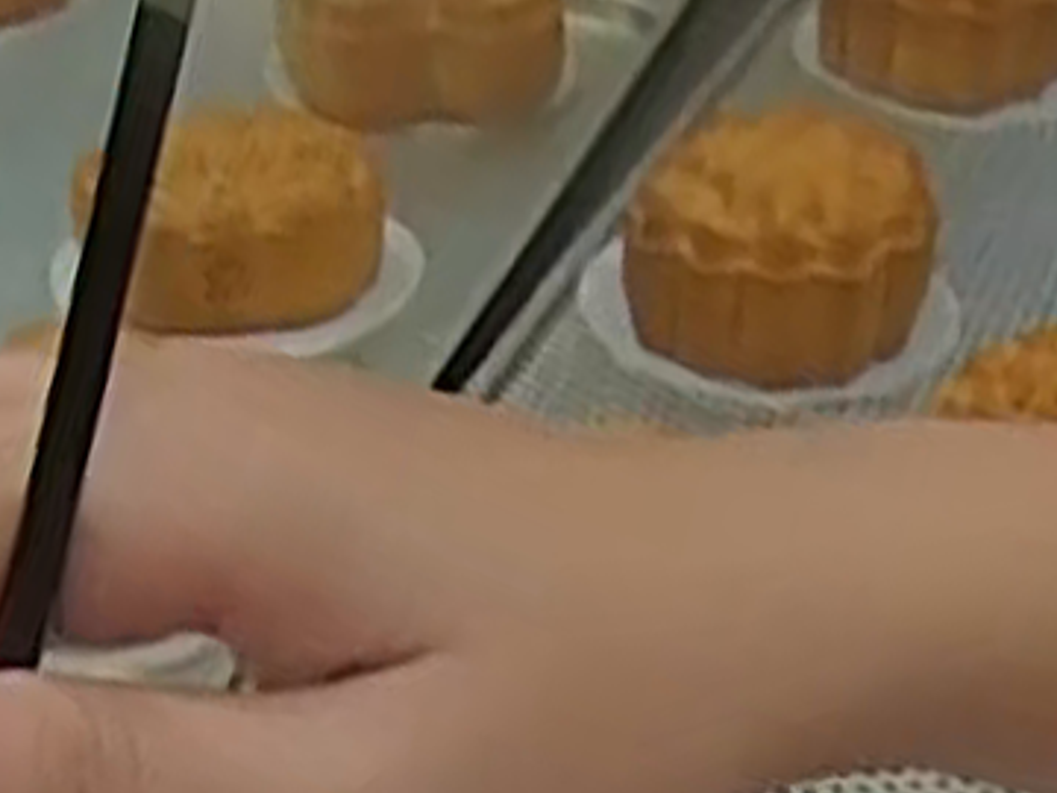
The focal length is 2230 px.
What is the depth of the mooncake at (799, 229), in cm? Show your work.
Endpoints: (623, 245), (936, 245)
Physical size ≈ 7.8 cm
Size in pixels = 936 − 623 = 313 px
Depth = focal length × physical size / size in pixels = 2230 × 7.8 / 313 = 55.6 cm
